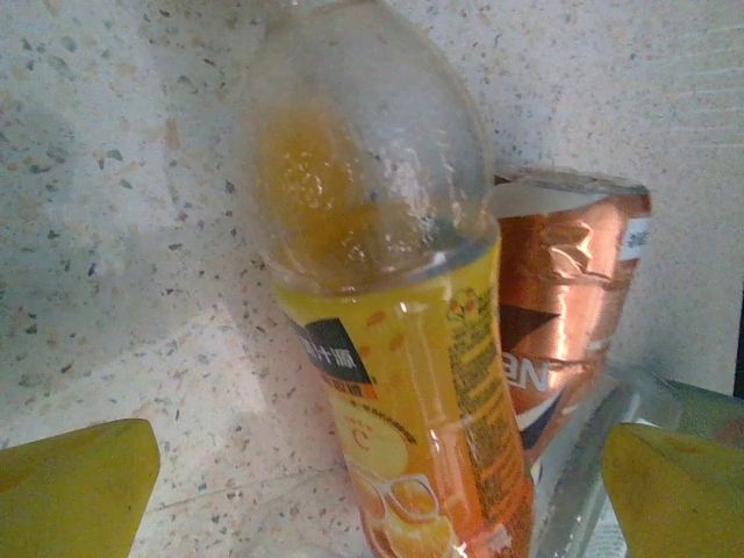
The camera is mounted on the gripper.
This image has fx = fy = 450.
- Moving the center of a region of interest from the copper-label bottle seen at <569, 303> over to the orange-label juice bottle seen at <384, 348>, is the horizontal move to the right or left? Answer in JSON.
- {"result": "left"}
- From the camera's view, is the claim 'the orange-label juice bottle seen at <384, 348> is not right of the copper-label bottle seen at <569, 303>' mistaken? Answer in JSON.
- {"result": "no"}
